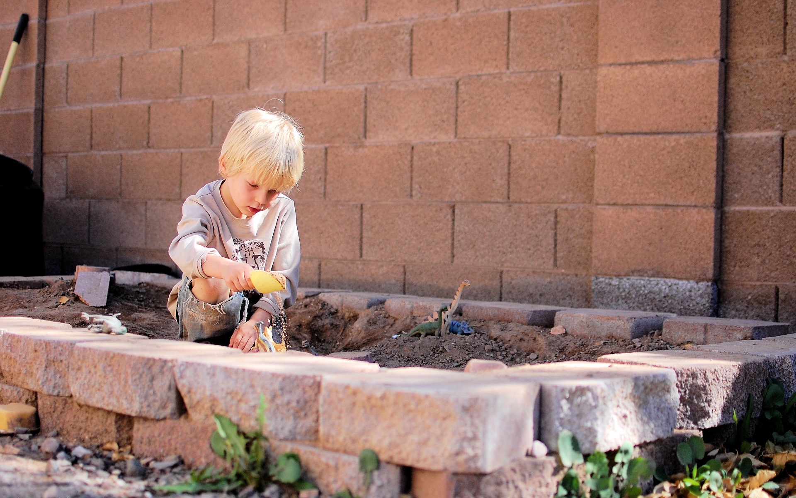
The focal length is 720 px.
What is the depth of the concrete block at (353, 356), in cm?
313.5
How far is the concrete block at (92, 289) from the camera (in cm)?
440.2
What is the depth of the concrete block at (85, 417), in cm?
234.4
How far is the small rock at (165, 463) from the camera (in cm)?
207.2
